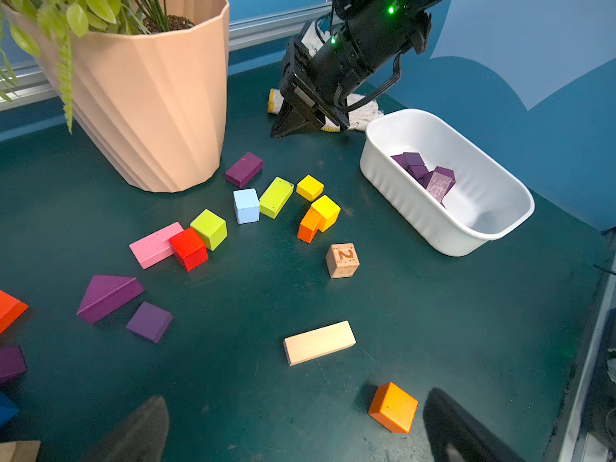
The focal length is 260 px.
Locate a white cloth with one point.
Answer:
[358, 116]

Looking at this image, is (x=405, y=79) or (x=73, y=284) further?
(x=405, y=79)

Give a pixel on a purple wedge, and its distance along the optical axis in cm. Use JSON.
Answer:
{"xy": [109, 297], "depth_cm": 23.8}

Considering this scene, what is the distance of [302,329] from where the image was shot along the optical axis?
282 mm

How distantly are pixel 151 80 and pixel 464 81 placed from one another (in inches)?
22.33

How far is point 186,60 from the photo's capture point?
0.241 metres

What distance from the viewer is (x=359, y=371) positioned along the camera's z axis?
26.9 cm

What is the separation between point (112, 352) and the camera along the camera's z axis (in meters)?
0.232

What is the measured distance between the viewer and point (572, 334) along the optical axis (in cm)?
35.3

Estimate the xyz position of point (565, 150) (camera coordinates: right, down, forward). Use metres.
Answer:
(0.449, -0.129, 0.492)

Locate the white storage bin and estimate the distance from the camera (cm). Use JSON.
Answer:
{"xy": [449, 236], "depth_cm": 35.4}

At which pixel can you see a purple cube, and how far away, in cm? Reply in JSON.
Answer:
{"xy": [148, 322], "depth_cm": 24.0}

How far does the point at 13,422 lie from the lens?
0.190 meters

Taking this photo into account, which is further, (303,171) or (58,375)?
(303,171)

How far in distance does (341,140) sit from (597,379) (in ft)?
1.523

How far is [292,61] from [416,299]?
296 mm

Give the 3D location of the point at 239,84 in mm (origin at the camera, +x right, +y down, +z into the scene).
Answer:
(-137, -267, 525)

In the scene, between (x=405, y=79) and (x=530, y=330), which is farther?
(x=405, y=79)

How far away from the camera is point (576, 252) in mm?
447

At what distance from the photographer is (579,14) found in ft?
1.410

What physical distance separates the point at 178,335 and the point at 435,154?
0.485 metres
